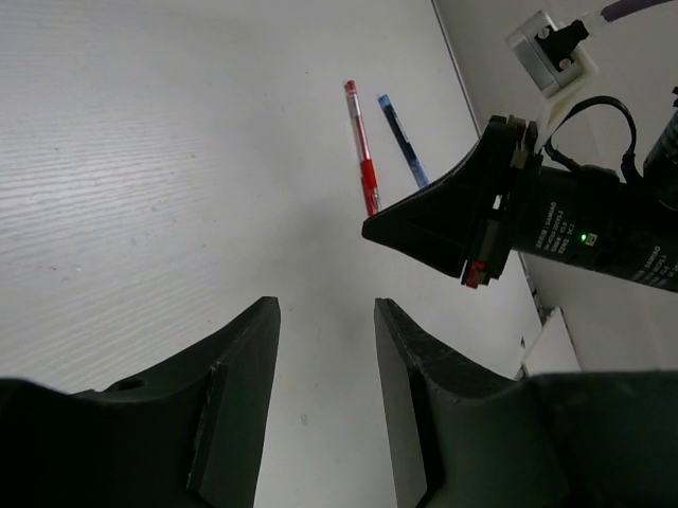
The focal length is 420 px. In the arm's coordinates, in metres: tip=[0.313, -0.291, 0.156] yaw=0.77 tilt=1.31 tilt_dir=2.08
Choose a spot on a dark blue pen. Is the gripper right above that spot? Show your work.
Dark blue pen: at (413, 161)
Where the gripper would land: (167, 341)
Gap right in the image ≈ 0.253 m
Gap up in the image ≈ 0.223 m
Image right, in the arm's axes = (cos(yaw), sin(yaw)) = (cos(0.77), sin(0.77)) = (0.718, 0.696)
Image up, in the arm's axes = (-sin(yaw), cos(yaw)) = (-0.696, 0.718)
Move = gap right × image right + gap up × image up = 0.253 × (0.718, 0.696) + 0.223 × (-0.696, 0.718) = (0.026, 0.336) m
Target = tip + move = (0.313, -0.291) + (0.026, 0.336) = (0.339, 0.045) m
Distance to move = √(0.026² + 0.336²) = 0.337 m
Lined up (within 0.02 m)? 0.337 ≥ 0.02, so no
